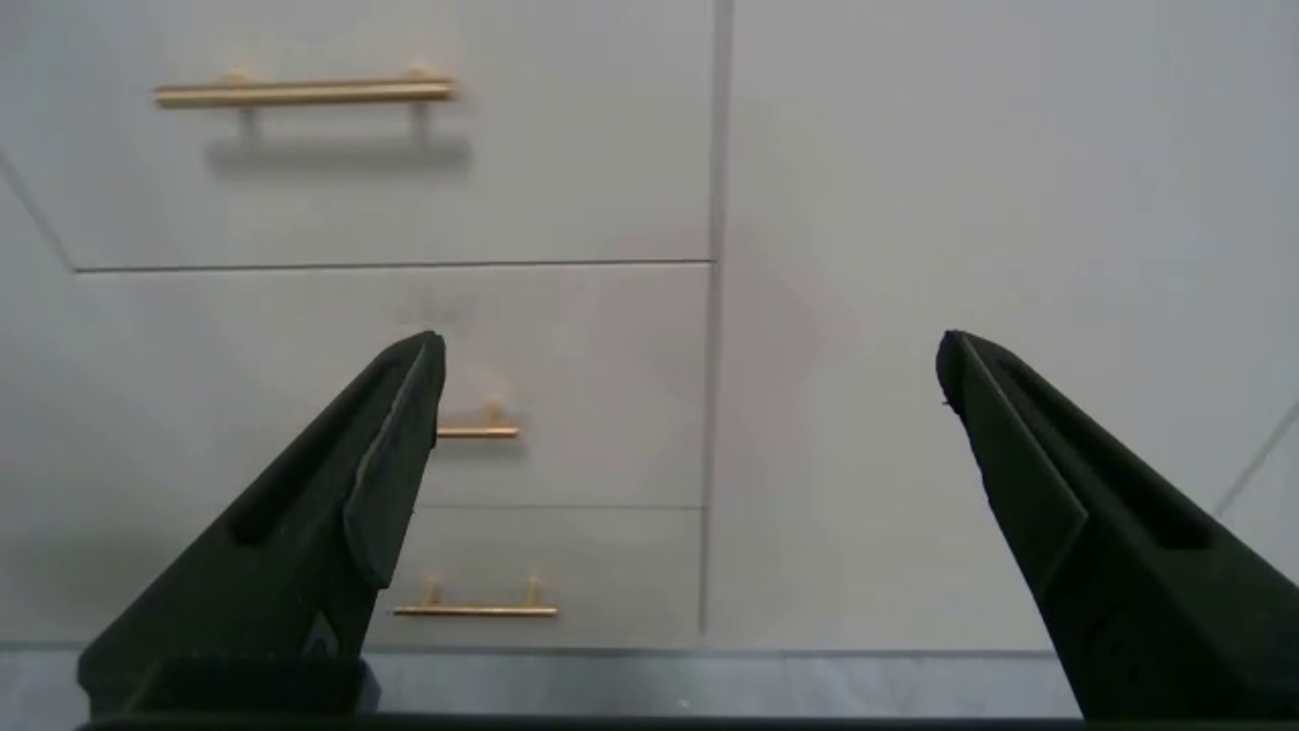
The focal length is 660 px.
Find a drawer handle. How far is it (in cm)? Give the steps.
Location: (236, 92)
Edge pixels: (155, 93), (453, 84)
Span in pixels = √((453 - 155)² + (93 - 84)²) = 298 px
Physical span ≈ 14.9 cm
Distance from the camera = focal length × physical span / span in pixels = 660 × 14.9 / 298 = 33.0 cm
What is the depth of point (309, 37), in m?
0.323
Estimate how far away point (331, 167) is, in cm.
36.8
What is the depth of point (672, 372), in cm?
46.5
